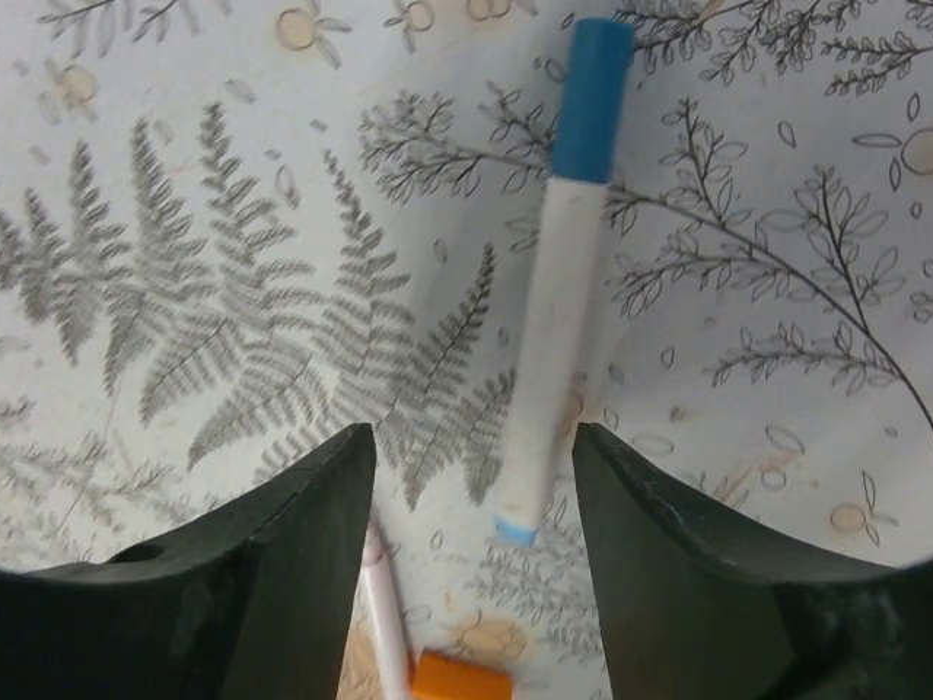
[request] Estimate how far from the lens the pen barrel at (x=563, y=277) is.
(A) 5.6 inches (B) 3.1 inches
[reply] (A) 5.6 inches
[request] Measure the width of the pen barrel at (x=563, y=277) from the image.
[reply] 0.5 inches
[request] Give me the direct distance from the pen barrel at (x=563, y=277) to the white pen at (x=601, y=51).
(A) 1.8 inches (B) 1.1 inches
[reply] (A) 1.8 inches
